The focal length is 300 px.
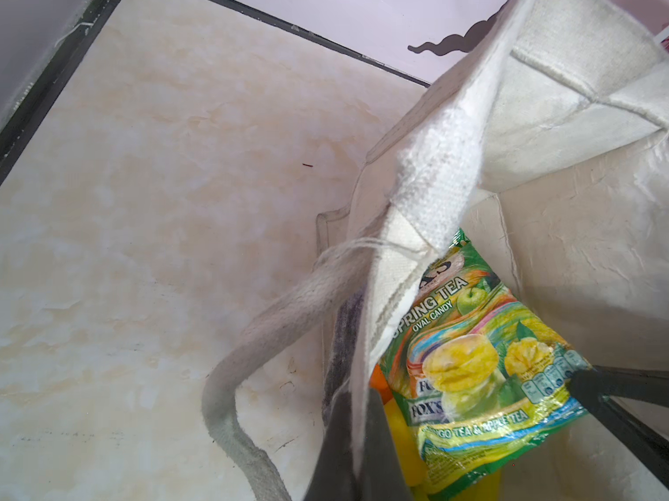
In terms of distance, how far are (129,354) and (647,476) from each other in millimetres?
396

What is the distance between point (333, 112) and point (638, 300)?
15.41 inches

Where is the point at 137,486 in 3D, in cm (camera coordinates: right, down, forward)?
(-15.1, 17.1, 24.5)

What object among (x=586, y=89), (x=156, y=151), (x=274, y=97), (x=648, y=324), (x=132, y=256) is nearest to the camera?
(x=586, y=89)

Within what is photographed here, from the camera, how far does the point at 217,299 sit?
1.001 feet

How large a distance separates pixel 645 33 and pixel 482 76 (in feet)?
0.283

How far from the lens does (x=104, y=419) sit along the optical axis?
25.3cm

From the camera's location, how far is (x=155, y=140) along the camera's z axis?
345 millimetres

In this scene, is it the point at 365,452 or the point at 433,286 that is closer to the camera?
the point at 365,452

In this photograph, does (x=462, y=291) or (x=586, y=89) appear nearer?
(x=586, y=89)

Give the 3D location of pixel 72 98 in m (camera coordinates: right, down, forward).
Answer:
(-0.282, -0.154, 0.336)

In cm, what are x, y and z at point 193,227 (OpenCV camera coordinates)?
(-14.7, -2.4, 32.3)

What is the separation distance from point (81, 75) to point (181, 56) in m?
0.109

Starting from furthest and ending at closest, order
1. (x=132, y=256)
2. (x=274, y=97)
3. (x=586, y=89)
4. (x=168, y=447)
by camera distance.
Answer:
(x=274, y=97)
(x=132, y=256)
(x=168, y=447)
(x=586, y=89)

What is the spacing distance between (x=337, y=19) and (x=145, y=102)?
320 mm

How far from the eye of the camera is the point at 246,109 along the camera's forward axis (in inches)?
15.46

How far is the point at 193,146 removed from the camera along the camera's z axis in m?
0.355

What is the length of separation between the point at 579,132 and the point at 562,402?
0.152m

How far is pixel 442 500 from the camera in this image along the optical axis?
197mm

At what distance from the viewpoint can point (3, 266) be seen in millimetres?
270

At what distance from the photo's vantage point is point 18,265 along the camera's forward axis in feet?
0.896

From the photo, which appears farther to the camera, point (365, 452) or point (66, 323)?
point (66, 323)

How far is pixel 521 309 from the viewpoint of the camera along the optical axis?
203mm
